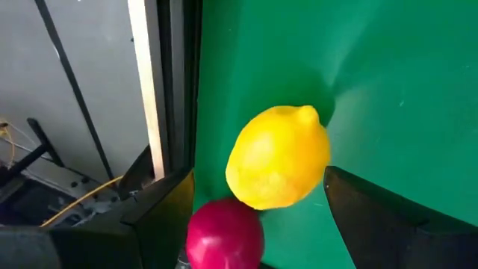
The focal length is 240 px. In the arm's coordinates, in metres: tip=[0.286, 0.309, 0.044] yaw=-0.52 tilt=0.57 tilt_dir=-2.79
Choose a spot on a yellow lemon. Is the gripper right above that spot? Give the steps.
Yellow lemon: pixel (277, 155)
Where the gripper would land: (267, 168)
Gap right in the image ≈ 0.003 m
Gap up in the image ≈ 0.006 m
Image right, in the arm's axes = (cos(yaw), sin(yaw)) = (cos(-0.52), sin(-0.52)) = (0.868, -0.497)
Image up, in the arm's axes = (-sin(yaw), cos(yaw)) = (0.497, 0.868)
Move = gap right × image right + gap up × image up = 0.003 × (0.868, -0.497) + 0.006 × (0.497, 0.868) = (0.006, 0.004) m
Target = tip + move = (0.286, 0.309) + (0.006, 0.004) = (0.292, 0.313) m
Distance to move = √(0.006² + 0.004²) = 0.007 m
Lined up (within 0.02 m)? 0.007 < 0.02, so yes
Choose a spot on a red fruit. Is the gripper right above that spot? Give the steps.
Red fruit: pixel (225, 232)
Where the gripper would land: (267, 168)
Gap right in the image ≈ -0.025 m
Gap up in the image ≈ -0.088 m
Image right, in the arm's axes = (cos(yaw), sin(yaw)) = (cos(-0.52), sin(-0.52)) = (0.868, -0.497)
Image up, in the arm's axes = (-sin(yaw), cos(yaw)) = (0.497, 0.868)
Move = gap right × image right + gap up × image up = -0.025 × (0.868, -0.497) + (-0.088) × (0.497, 0.868) = (-0.065, -0.064) m
Target = tip + move = (0.286, 0.309) + (-0.065, -0.064) = (0.221, 0.245) m
Distance to move = √((-0.065)² + (-0.064)²) = 0.091 m
Lined up (within 0.02 m)? 0.091 ≥ 0.02, so no
